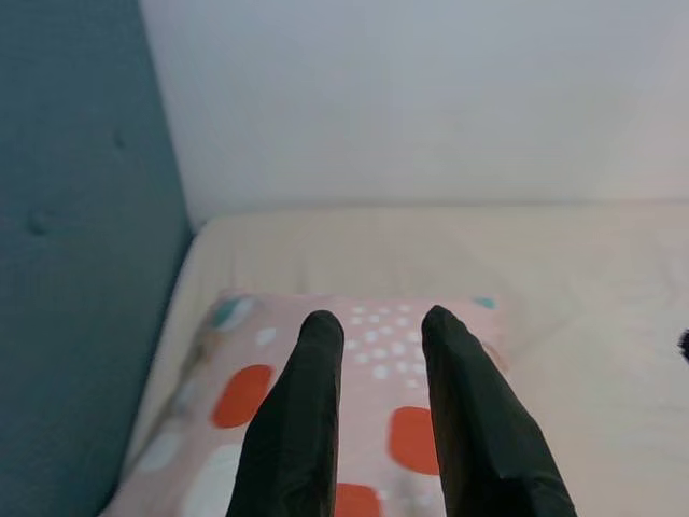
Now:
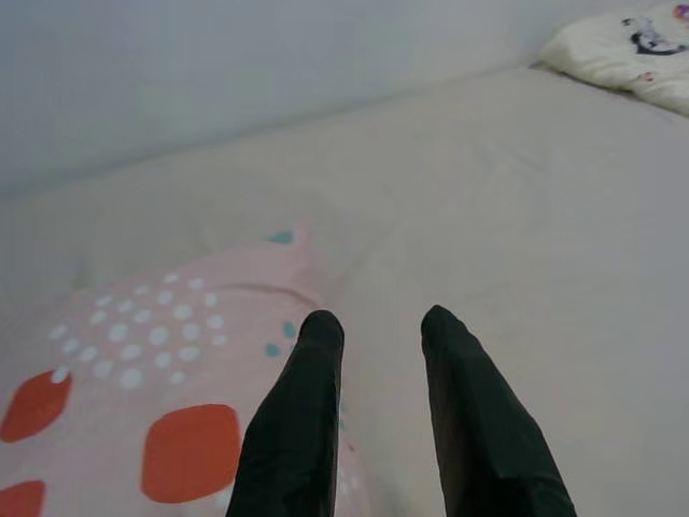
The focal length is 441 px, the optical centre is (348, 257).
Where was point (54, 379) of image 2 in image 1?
hidden
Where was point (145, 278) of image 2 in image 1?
[386, 302]
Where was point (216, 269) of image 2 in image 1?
hidden
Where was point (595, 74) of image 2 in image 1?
out of view
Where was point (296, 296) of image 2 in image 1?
[494, 353]
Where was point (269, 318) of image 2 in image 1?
hidden
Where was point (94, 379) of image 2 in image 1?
[354, 363]
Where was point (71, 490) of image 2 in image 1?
[342, 433]
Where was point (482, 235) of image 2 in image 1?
[658, 355]
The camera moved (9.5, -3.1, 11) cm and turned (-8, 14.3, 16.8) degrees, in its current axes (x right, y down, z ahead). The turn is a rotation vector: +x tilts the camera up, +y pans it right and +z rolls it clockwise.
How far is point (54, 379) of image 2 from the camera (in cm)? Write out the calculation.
In image 1: hidden, so can't triangulate
Depth by eye ≈ 29.1 cm
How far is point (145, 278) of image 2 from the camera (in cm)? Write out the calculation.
In image 1: (386, 302)
Lens distortion: small
Corrected for the turn = (386, 302) rotated by (8, -14.3, -16.8) degrees = (279, 244)
Parallax in x = 279 - 145 = 134 px
Pixels from centre = 279 - 348 = -69 px
Depth = (focal length × move right - pixels from centre × move ahead) / parallax = (441 × 9.5 - (-69) × 11) / 134 = (4189.5 - (-759)) / 134 = 4948.5 / 134 = 36.9 cm
